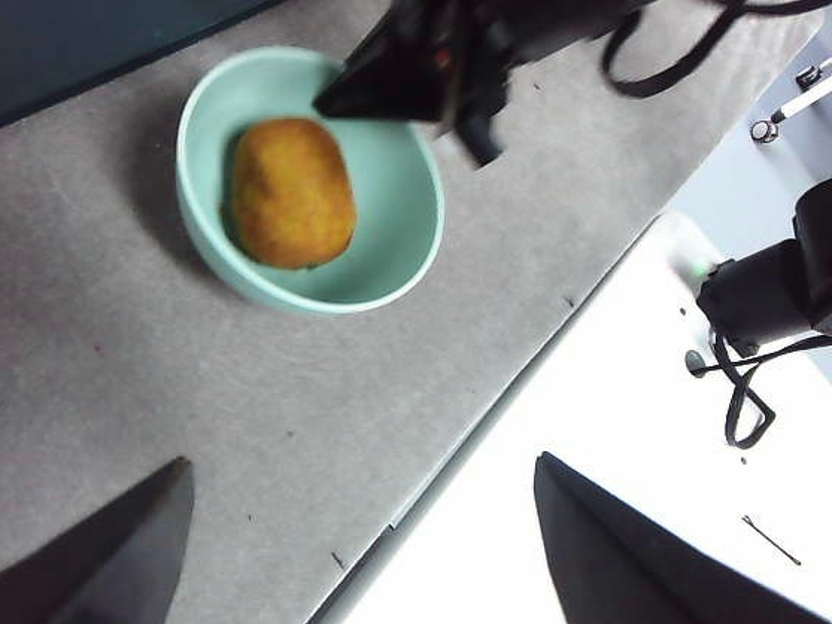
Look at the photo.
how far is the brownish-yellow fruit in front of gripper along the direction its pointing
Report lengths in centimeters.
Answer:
19.2 cm forward.
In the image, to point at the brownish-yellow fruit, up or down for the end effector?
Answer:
I'd say up.
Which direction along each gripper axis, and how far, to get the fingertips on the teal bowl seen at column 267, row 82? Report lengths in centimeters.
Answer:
The fingertips need to go 4.6 cm left, 6.0 cm up and 22.0 cm forward.
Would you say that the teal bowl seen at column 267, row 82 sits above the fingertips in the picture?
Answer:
Yes.
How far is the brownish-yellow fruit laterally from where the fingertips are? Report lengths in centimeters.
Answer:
Looks like 3.3 cm left.
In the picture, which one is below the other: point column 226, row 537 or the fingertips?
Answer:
Point column 226, row 537 appears below the fingertips in the picture.
